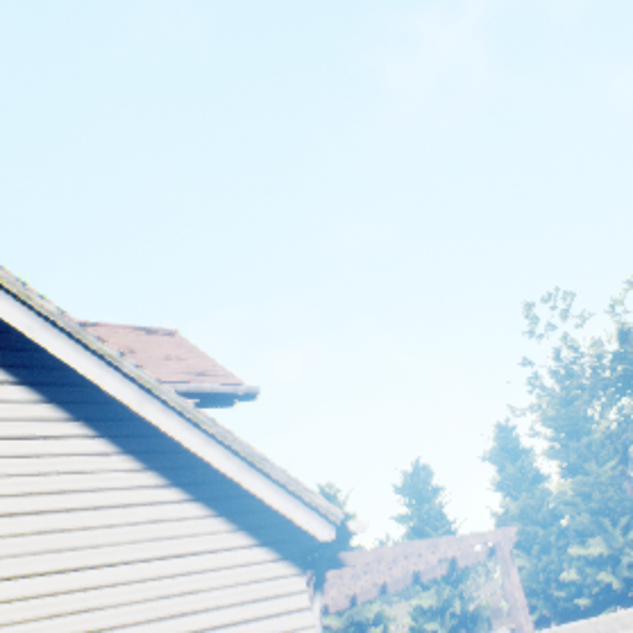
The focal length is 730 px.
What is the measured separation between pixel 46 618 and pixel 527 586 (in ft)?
118

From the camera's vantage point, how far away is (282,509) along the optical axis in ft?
22.4

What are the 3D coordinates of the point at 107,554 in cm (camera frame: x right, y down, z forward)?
(-166, 200, 627)

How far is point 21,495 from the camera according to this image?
243 inches

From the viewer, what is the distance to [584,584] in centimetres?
3271

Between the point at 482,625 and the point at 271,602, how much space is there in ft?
121

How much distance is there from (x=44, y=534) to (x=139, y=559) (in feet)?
2.52

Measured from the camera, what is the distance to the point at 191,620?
20.8 ft

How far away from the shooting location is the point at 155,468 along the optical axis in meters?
6.85

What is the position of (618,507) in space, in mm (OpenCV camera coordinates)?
(14847, 9405, 32942)

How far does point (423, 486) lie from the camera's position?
42.8 m

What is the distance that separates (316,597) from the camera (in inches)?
279

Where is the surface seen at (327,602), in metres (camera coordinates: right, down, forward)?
(0.24, 4.74, 11.75)

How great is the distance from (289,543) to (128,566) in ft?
5.10

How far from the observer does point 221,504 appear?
7.00 metres

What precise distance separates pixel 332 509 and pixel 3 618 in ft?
9.13

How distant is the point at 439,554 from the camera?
30.6 ft

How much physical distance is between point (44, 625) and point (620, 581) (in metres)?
31.6
